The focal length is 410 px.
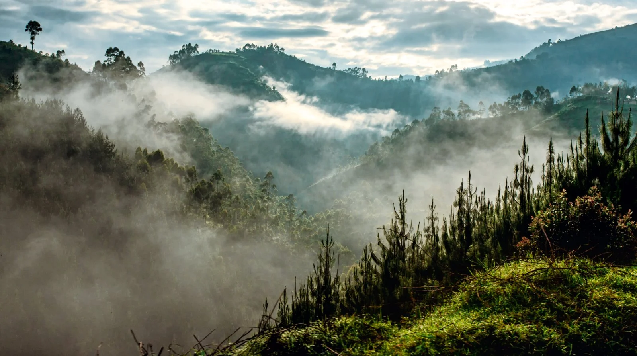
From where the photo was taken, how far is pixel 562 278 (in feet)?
12.4

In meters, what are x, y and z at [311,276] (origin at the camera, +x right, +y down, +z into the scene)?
(-0.13, 1.74, 7.23)

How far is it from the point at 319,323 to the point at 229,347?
0.76 meters

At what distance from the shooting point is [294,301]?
21.7ft

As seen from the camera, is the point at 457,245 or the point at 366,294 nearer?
the point at 366,294

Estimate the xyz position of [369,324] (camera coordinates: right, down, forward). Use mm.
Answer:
(431, 1236, 3443)

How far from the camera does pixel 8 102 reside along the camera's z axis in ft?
251

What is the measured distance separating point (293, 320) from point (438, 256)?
353 cm

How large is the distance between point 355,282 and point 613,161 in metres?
6.42

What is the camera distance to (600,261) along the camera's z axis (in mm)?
4844

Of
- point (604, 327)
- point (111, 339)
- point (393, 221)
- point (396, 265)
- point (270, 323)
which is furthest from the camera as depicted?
point (111, 339)

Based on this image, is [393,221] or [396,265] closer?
[396,265]

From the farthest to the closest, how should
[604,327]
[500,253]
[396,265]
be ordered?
[396,265]
[500,253]
[604,327]

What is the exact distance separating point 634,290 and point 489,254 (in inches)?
138

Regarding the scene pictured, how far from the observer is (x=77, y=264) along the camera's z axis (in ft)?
236

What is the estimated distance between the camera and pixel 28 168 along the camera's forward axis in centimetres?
7450

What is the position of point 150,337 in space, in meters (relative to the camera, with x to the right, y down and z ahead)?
(-27.72, 26.21, 67.38)

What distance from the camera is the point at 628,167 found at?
8672 millimetres

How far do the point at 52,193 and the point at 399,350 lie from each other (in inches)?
3509

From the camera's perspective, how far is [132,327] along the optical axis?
68125 mm

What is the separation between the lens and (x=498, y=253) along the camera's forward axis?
692 cm

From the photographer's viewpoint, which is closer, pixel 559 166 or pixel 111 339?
pixel 559 166

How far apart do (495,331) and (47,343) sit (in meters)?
76.6
